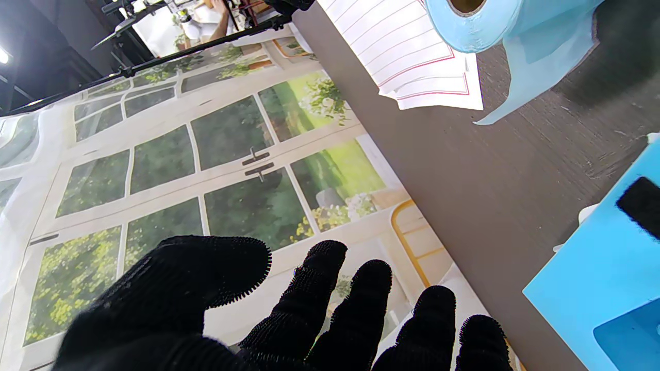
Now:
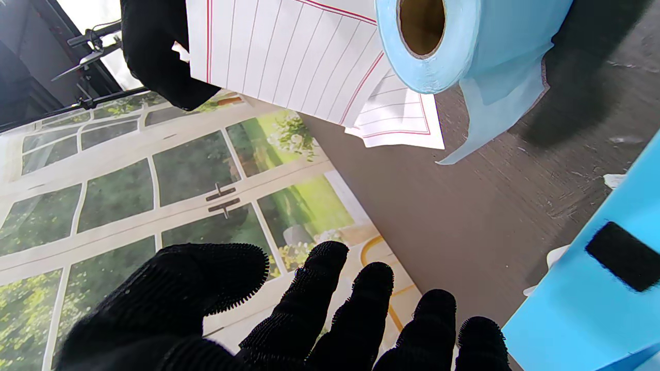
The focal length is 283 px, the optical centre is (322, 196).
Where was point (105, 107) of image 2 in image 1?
[143, 75]
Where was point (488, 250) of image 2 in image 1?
[521, 212]
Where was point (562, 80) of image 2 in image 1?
[614, 35]
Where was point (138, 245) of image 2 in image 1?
[184, 206]
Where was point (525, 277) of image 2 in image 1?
[557, 237]
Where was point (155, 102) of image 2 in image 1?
[189, 68]
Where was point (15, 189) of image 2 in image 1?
[72, 155]
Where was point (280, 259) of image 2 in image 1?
[313, 220]
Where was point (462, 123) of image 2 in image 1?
[504, 82]
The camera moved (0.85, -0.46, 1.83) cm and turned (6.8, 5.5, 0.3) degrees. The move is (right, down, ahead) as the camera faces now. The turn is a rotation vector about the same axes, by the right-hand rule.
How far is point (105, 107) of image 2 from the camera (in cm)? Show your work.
In image 1: (143, 75)
Lens distortion: small
Corrected for the turn = (143, 75) rotated by (-6.8, -5.5, -0.3) degrees = (111, 107)
Disparity in x = 111 - 105 = 6 px, too small to triangulate
Estimated depth: about 94.1 cm
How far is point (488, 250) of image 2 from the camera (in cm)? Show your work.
In image 1: (521, 212)
Lens distortion: small
Corrected for the turn = (521, 212) rotated by (-6.8, -5.5, -0.3) degrees = (485, 243)
Disparity in y = 243 - 250 = -7 px, too small to triangulate
Estimated depth: about 28.5 cm
